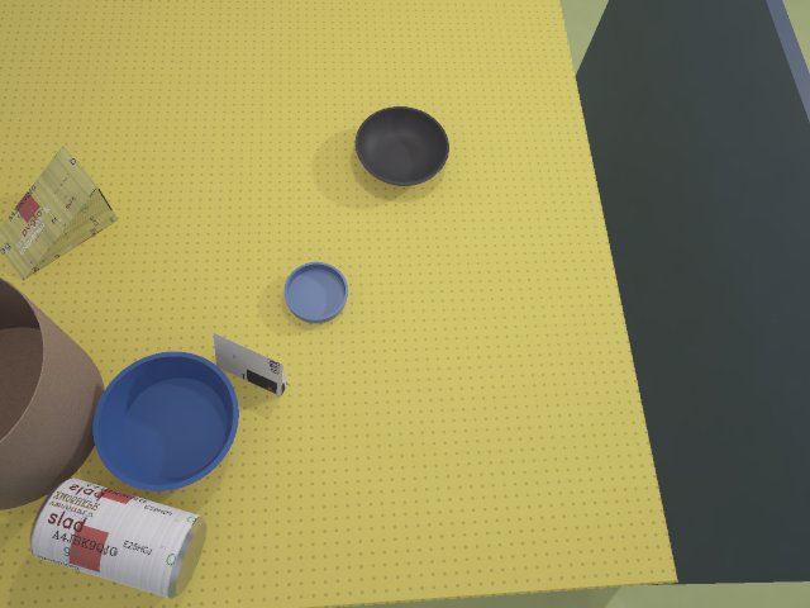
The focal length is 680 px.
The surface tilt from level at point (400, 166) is 0 deg.
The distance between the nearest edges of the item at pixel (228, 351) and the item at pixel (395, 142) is 24 centimeters.
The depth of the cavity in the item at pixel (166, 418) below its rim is 3 centimeters.
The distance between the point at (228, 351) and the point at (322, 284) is 12 centimeters.
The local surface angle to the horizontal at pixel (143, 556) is 15 deg.
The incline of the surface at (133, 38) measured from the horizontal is 0 deg.
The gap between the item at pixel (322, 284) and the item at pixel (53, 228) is 19 centimeters.
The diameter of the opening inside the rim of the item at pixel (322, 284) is 6 centimeters.
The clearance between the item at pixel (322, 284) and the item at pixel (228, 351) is 6 centimeters.
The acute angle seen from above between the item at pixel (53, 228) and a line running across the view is 42 deg.
